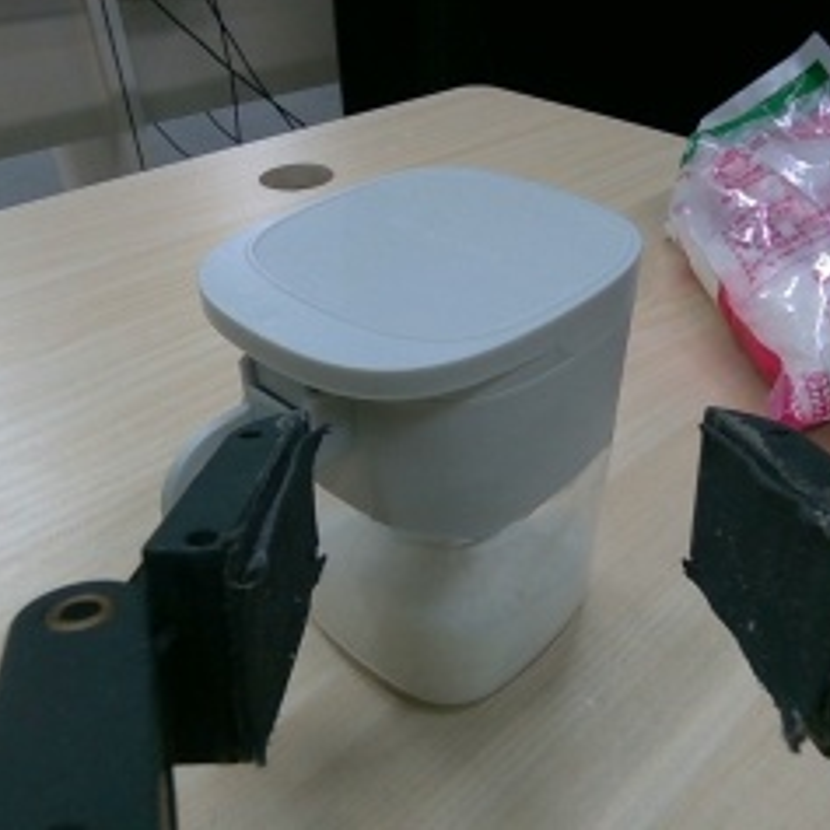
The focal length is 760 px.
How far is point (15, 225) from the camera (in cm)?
43.7
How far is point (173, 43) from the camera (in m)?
1.625
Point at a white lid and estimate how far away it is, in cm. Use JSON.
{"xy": [400, 292], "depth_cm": 14.7}
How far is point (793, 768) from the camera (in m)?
0.188
